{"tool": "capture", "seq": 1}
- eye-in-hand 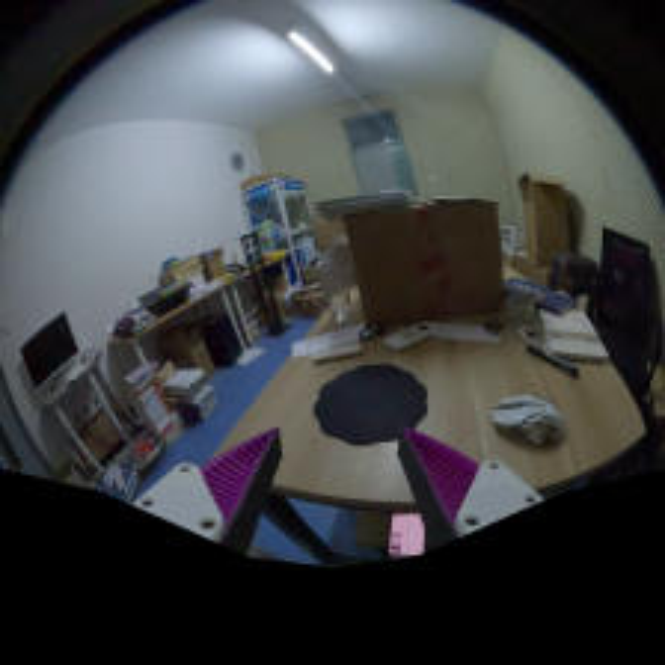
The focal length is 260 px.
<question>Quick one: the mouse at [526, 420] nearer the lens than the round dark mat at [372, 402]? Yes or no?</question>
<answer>Yes</answer>
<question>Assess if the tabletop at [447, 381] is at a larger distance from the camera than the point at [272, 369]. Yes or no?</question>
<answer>No</answer>
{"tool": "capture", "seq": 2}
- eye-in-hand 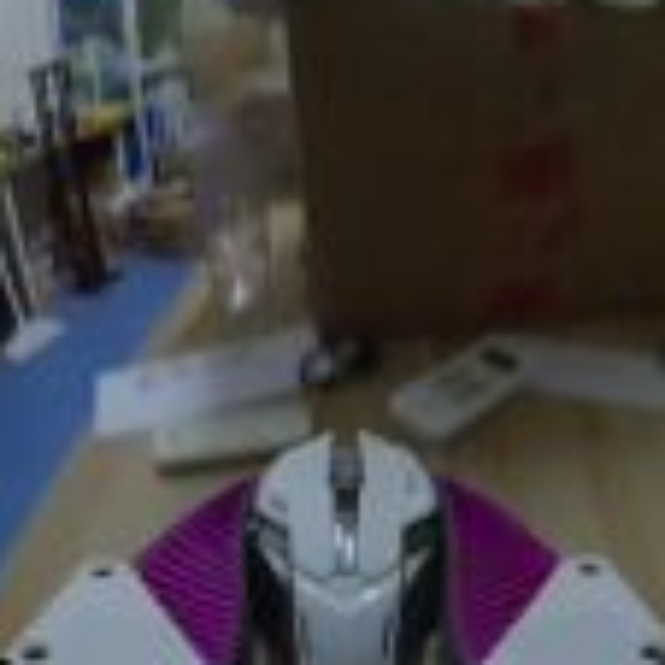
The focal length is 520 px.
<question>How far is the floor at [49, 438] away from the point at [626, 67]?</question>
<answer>Approximately 166.2 cm</answer>
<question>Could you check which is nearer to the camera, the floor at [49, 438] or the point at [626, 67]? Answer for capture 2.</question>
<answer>The point at [626, 67]</answer>
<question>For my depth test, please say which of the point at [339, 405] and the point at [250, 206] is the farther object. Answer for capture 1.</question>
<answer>The point at [250, 206]</answer>
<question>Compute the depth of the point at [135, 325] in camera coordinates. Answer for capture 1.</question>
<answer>Approximately 142.1 cm</answer>
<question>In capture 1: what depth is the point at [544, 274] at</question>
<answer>Approximately 153.8 cm</answer>
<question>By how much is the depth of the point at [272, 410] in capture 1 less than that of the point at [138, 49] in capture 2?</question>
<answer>217.8 cm</answer>
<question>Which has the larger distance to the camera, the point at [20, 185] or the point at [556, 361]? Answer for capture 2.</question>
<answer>The point at [20, 185]</answer>
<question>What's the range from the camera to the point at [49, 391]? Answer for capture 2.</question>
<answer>Approximately 162.2 cm</answer>
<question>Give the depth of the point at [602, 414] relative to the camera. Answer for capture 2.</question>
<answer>Approximately 36.4 cm</answer>
